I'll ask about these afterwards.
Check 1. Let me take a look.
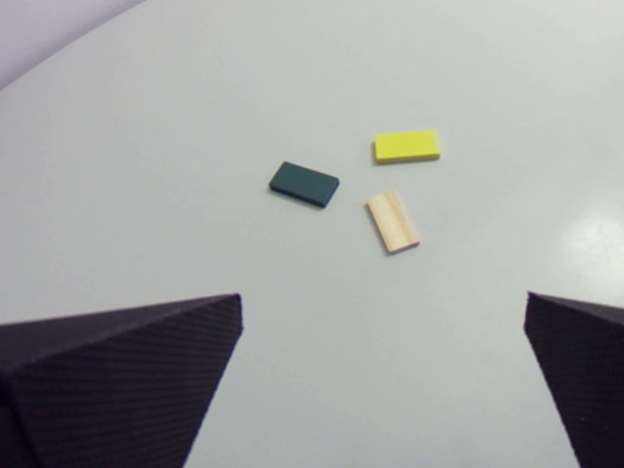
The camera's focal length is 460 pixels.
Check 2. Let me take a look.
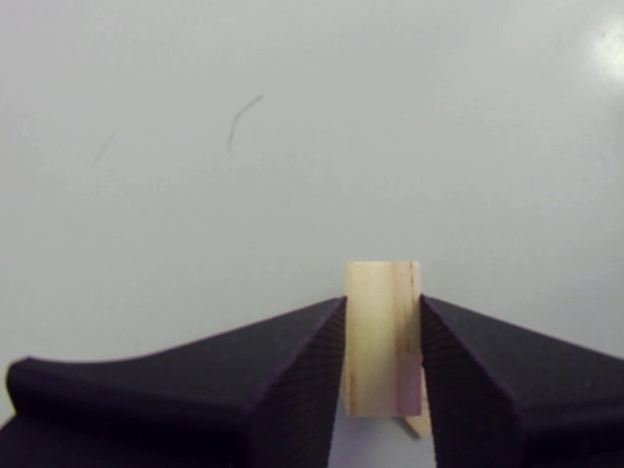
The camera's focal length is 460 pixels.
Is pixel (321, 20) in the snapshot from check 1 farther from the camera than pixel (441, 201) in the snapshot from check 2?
yes

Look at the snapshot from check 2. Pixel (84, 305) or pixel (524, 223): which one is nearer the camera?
pixel (524, 223)

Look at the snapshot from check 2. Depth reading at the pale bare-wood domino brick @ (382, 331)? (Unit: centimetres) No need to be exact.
14 centimeters

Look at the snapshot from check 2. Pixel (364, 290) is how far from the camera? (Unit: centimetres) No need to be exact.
14 centimeters

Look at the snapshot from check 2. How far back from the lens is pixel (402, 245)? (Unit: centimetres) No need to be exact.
14 centimeters

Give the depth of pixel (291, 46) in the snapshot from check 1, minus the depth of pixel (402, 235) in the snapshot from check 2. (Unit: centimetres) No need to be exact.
24 centimeters

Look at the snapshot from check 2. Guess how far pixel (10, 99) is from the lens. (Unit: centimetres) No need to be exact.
20 centimeters

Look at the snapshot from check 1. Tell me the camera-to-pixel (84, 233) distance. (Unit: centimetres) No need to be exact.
32 centimeters

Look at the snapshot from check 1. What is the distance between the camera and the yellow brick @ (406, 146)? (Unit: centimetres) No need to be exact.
30 centimeters

